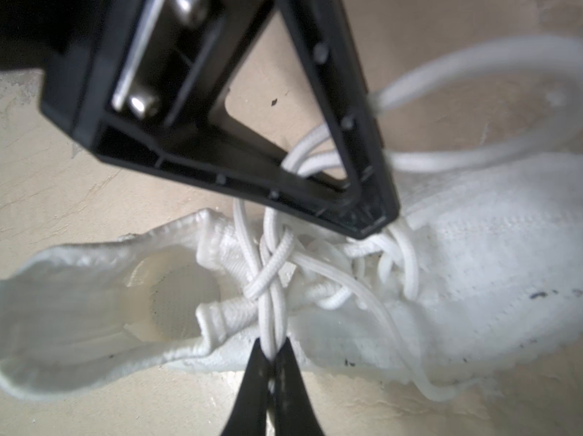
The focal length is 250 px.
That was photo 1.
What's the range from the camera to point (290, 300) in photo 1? approx. 10.9 cm
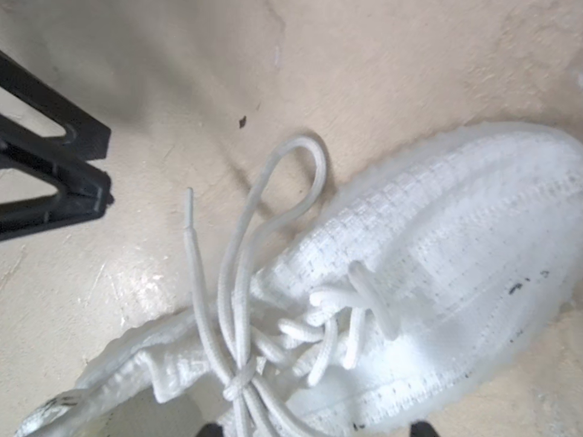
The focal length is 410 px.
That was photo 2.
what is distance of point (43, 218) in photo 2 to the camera approx. 13.8 cm
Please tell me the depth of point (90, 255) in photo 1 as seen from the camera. approx. 7.7 cm
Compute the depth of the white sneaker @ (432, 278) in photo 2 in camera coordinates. approx. 15.1 cm
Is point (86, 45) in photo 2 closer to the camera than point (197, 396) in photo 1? no
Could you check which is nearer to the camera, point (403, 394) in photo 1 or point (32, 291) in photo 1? point (32, 291) in photo 1
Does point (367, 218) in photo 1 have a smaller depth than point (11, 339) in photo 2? yes
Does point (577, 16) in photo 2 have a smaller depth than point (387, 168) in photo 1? no
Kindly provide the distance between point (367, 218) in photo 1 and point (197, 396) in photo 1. approx. 15.7 cm
